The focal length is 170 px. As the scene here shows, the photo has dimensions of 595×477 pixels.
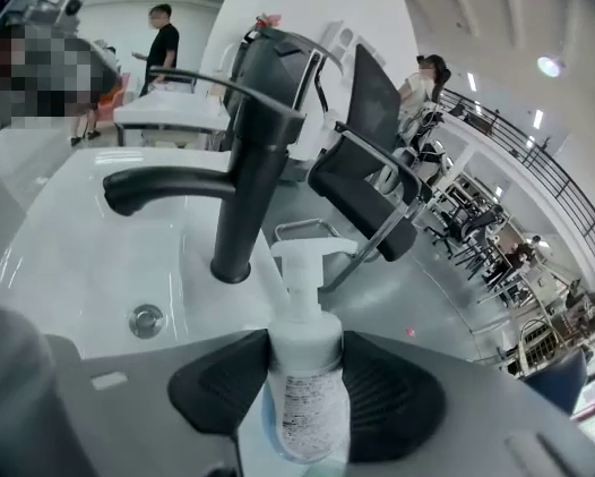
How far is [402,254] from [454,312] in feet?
4.62

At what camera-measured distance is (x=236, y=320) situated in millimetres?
175

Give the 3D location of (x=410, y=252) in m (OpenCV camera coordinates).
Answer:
(1.160, 0.131, 1.561)

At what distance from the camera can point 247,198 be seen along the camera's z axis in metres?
0.13

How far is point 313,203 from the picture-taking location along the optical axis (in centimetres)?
143.4

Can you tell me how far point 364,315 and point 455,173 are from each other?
504.4cm

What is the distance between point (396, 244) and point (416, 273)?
1117mm

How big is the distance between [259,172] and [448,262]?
2.87 metres

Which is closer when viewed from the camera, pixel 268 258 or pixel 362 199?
pixel 268 258

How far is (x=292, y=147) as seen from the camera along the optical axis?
1.20 m

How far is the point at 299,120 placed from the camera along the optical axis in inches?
3.86

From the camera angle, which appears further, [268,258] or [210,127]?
[210,127]

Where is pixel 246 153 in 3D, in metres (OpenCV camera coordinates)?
(-0.034, -0.056, 0.106)

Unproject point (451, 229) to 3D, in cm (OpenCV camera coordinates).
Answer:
(228.8, -16.4, 200.8)

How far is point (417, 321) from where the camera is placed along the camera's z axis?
3.013 ft

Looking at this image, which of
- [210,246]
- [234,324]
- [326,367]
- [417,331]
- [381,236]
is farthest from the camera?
[417,331]

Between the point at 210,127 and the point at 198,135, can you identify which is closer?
the point at 210,127

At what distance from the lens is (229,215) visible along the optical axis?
138 mm

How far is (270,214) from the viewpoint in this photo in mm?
1109

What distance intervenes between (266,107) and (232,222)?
91 mm

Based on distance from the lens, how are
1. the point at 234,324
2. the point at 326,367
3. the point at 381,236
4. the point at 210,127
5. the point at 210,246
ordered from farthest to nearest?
the point at 210,127 > the point at 381,236 > the point at 210,246 > the point at 234,324 > the point at 326,367

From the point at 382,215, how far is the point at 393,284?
689 mm

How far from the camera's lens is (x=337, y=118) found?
5.431ft
